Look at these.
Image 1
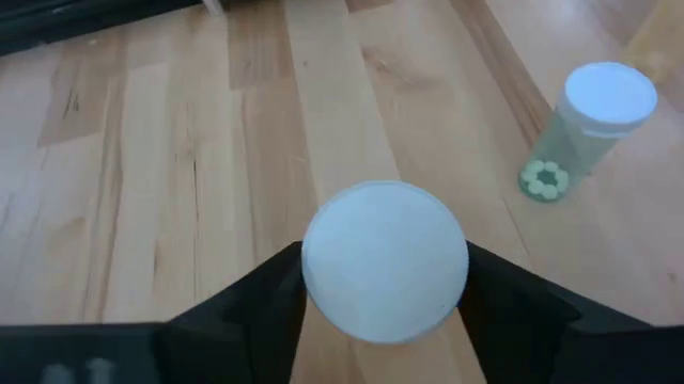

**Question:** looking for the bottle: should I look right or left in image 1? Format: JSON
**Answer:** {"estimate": "right"}

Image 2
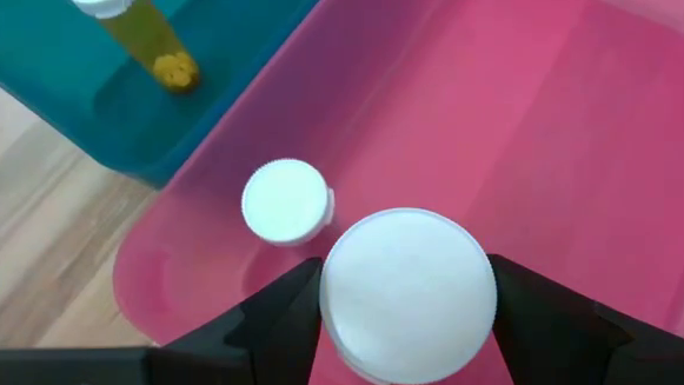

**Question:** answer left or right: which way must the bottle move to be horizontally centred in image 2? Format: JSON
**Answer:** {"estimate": "right"}

